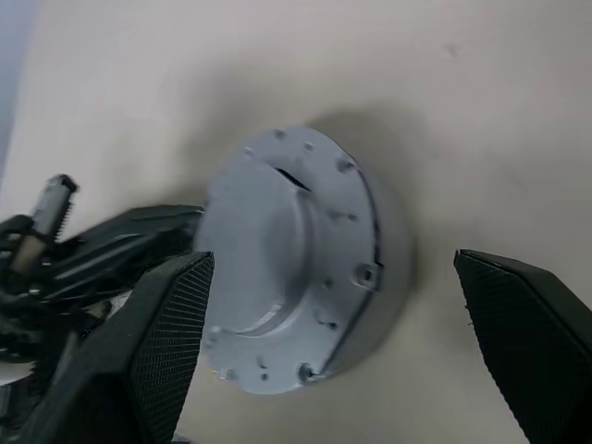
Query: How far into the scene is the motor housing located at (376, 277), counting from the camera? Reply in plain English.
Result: Looks like 10.3 cm.
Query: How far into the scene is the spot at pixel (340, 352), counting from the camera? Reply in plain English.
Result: Looks like 10.9 cm.
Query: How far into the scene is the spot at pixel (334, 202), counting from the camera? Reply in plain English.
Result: Looks like 11.4 cm.
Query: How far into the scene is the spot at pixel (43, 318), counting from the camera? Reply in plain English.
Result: Looks like 14.8 cm.
